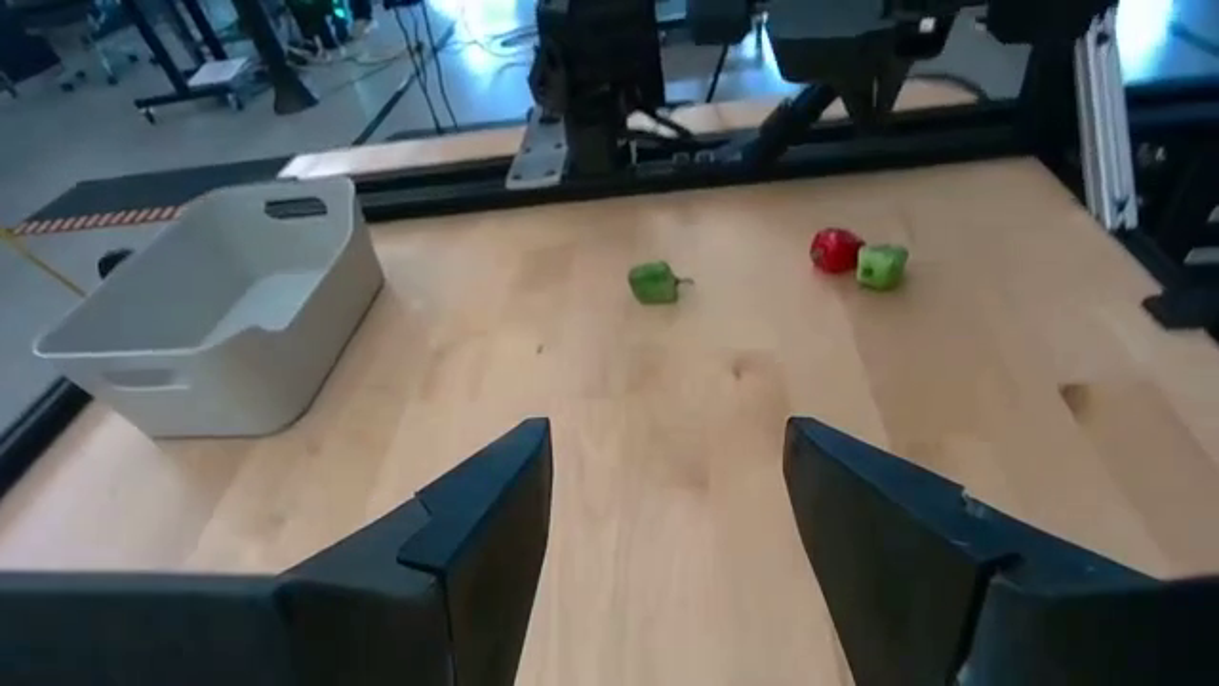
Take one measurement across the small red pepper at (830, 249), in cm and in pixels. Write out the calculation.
True size ≈ 3.1 cm
Edge pixels: (812, 243), (855, 257)
Size in the image = sqrt((855 - 812)^2 + (257 - 243)^2) = 45 px
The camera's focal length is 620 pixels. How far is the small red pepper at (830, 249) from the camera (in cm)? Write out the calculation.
Depth = focal length * true size / size in the image = 620 * 3.1 / 45 = 42.7 cm
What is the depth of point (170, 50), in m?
4.127
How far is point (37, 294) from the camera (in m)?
2.426
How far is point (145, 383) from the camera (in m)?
0.361
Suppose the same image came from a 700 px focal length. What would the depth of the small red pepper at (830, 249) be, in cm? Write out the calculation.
Depth = focal length * true size / size in the image = 700 * 3.1 / 45 = 48.2 cm
